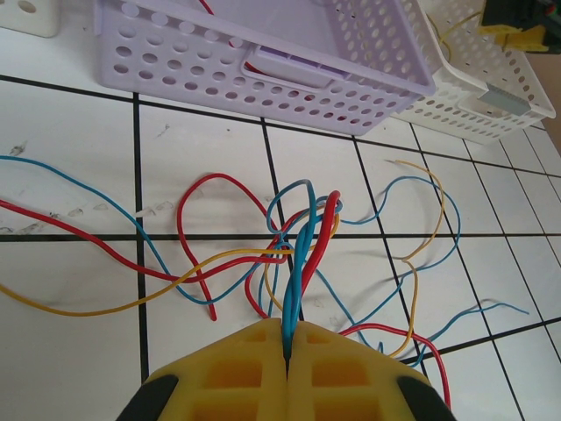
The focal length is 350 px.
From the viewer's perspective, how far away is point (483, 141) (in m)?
0.461

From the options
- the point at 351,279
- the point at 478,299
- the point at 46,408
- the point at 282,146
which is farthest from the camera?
the point at 478,299

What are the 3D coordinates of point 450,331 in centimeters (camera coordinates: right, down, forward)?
(14.6, 10.2, 29.3)

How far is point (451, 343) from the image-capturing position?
0.289 meters

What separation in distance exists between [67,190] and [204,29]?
0.119 meters

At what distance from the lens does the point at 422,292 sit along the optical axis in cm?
29.7

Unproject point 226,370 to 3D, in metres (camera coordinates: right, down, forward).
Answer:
(-0.011, 0.033, 0.072)

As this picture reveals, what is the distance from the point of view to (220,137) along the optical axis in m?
0.261

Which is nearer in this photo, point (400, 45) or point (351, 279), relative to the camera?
point (351, 279)

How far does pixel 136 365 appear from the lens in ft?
0.576

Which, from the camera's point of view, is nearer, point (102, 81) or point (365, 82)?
point (102, 81)

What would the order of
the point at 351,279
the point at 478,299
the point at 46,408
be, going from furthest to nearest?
the point at 478,299 > the point at 351,279 > the point at 46,408

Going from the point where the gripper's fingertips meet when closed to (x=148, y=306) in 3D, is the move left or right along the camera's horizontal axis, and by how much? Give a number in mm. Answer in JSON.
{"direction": "left", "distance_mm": 73}

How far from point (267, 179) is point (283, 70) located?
79 millimetres

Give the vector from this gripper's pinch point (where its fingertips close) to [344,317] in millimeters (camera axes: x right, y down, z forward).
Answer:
(45, 41, 154)

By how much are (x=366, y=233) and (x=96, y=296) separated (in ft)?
0.676

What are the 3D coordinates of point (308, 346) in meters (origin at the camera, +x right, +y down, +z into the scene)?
(0.006, 0.029, 0.075)

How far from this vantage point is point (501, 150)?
0.494 meters

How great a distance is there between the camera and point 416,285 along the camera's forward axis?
28.9cm

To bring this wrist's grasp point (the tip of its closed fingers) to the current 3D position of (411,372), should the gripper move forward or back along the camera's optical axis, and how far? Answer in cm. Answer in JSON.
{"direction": "back", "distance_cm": 2.7}

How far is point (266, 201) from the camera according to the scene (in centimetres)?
25.7

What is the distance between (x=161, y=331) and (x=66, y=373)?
0.151ft

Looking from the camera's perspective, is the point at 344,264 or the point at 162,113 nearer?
the point at 162,113

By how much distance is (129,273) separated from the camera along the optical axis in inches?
7.56

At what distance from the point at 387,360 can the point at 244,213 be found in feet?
0.596

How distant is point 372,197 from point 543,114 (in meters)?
0.251

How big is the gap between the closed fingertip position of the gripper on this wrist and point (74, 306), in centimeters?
13.2
